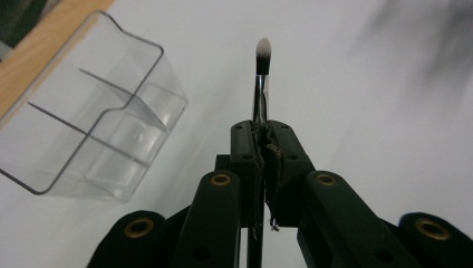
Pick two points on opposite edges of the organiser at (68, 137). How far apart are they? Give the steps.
True size ≈ 12.8 cm
Edges: (44, 193), (140, 38)
Size in pixels = sqrt((140 - 44)^2 + (193 - 38)^2) = 182 px
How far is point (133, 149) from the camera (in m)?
0.21
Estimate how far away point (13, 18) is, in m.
1.13
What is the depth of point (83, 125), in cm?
22.5
